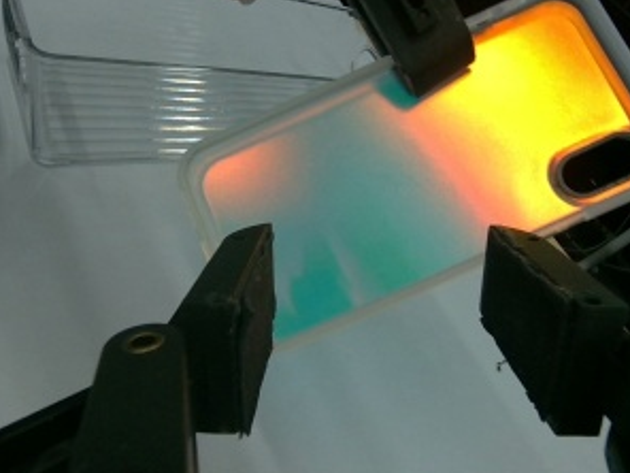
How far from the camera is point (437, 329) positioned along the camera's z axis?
1.025 feet

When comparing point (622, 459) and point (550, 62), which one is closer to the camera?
point (622, 459)

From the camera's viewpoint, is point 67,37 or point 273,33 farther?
point 273,33

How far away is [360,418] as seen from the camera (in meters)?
0.250

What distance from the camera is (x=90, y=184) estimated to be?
0.265 meters

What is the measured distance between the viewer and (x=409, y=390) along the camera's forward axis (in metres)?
0.274

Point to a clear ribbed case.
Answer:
(145, 86)

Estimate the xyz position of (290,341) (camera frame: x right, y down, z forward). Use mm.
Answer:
(-7, 33, 147)

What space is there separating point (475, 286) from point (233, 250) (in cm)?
30.3

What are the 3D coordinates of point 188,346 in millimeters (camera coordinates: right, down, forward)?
(-19, 17, 72)

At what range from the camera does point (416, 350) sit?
0.964 ft

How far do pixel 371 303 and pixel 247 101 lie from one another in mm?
267

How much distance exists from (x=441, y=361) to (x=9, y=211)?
0.258 meters

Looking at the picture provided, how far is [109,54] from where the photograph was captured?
0.331 meters

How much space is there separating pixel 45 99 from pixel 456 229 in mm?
262

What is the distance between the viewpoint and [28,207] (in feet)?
0.793

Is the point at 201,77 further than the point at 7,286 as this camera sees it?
Yes

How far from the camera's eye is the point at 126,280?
0.790ft
